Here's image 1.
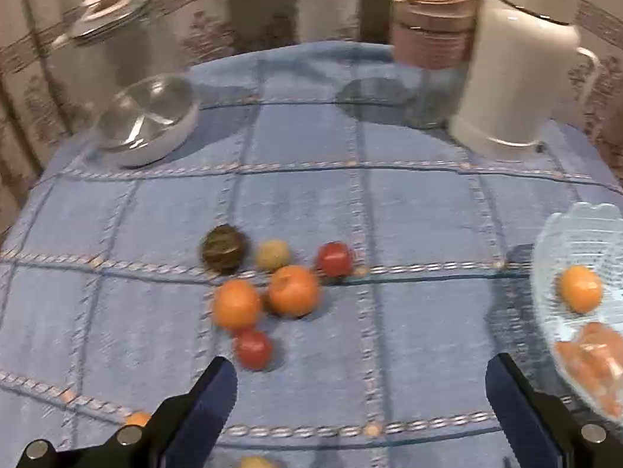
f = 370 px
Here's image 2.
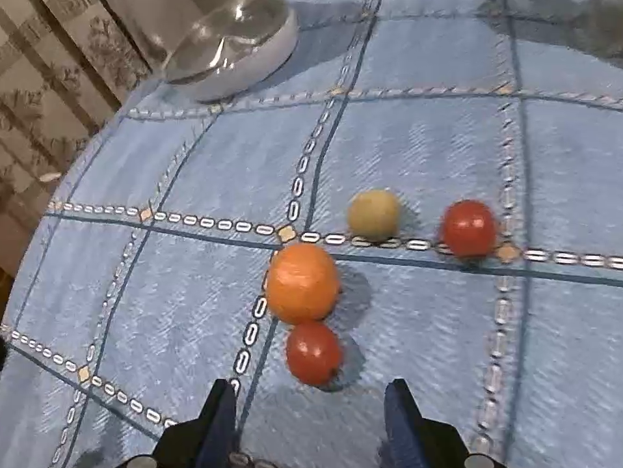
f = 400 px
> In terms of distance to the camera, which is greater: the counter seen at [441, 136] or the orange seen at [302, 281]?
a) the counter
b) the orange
a
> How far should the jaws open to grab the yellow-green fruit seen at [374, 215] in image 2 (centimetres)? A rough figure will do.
3 cm.
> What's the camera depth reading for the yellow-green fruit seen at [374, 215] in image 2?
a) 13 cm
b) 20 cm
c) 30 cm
b
